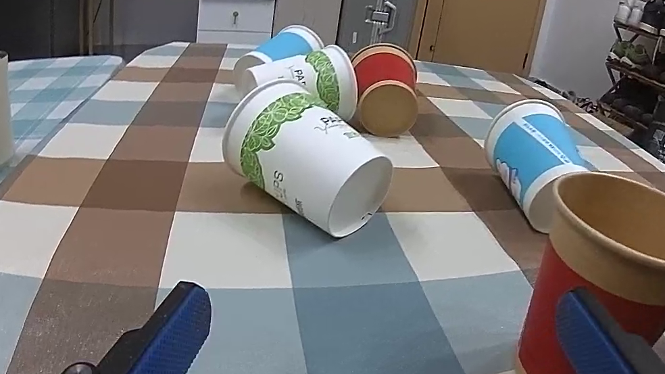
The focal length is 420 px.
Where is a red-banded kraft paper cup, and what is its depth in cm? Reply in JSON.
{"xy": [387, 108], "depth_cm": 36.5}
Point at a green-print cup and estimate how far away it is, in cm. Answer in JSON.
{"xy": [324, 72], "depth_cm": 34.2}
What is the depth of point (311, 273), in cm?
20.3
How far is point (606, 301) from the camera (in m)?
0.115
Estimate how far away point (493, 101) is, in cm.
56.6
